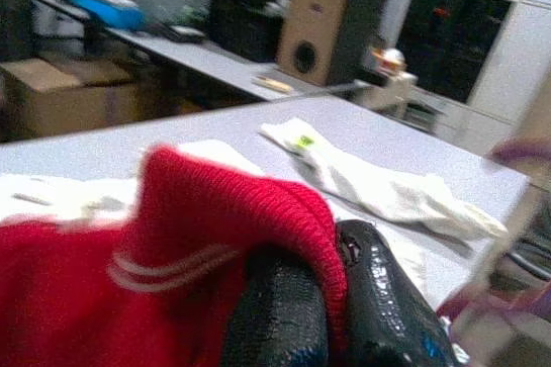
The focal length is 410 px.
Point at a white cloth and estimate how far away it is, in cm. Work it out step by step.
Location: (399, 196)
Opposite edges: (270, 139), (503, 235)
Size in pixels = √((503 − 270)² + (235 − 139)²) = 252 px
True size ≈ 50.2 cm
Distance from the camera = focal length × true size ÷ size in pixels = 410 × 50.2 ÷ 252 = 81.7 cm
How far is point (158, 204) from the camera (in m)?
0.083
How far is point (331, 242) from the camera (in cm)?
7.1
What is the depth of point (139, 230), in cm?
9.1
